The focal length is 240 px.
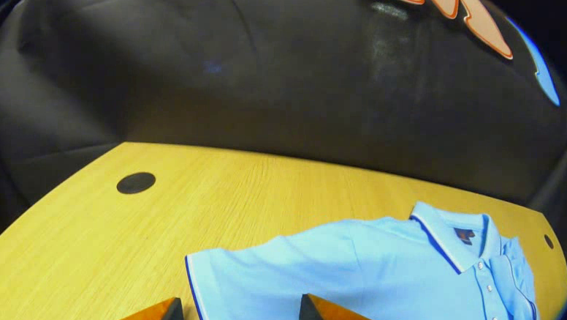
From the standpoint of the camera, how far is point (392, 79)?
0.29 meters

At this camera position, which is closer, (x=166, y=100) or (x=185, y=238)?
(x=185, y=238)

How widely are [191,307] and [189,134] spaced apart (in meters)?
0.29

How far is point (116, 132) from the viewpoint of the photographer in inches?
13.44

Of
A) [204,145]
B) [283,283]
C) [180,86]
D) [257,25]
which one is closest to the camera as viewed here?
[283,283]

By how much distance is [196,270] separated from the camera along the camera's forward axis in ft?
0.45

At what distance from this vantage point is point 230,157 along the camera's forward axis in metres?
0.33

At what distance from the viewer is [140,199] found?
20.7 cm

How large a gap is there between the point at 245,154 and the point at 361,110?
7.16 inches

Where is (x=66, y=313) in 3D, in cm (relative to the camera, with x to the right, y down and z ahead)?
(-14.5, 11.0, 6.9)

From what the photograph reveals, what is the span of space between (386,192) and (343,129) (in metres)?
0.12

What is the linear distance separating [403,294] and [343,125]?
25.3 centimetres

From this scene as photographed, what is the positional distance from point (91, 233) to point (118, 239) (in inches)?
1.31

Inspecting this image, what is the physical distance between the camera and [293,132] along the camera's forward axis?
1.110ft

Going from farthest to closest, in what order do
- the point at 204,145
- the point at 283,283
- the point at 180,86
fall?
the point at 204,145
the point at 180,86
the point at 283,283

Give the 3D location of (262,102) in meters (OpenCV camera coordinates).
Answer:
(-0.026, -0.092, 0.316)

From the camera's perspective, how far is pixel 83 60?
0.26 m

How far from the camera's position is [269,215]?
0.21 m

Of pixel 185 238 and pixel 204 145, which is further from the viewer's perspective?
pixel 204 145

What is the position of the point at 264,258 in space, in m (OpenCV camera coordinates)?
(-0.013, 0.083, 0.162)

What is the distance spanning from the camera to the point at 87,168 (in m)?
0.26

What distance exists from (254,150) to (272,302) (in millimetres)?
262

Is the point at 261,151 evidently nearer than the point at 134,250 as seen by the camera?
No
